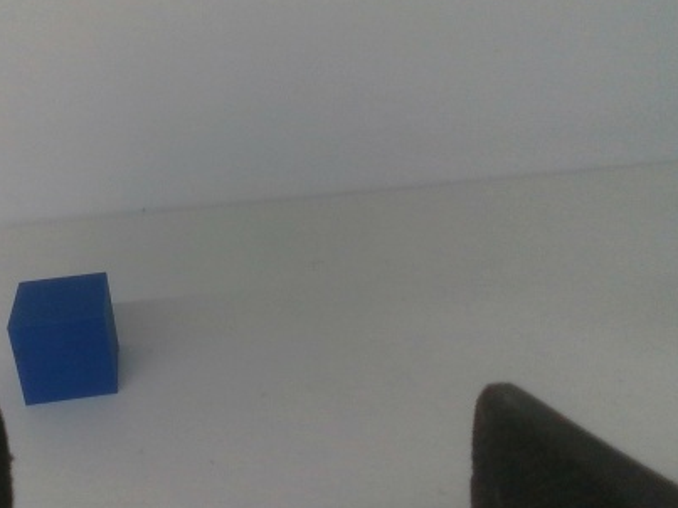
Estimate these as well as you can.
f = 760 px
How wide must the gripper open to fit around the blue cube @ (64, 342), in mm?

54 millimeters

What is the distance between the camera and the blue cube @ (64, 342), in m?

0.40 meters

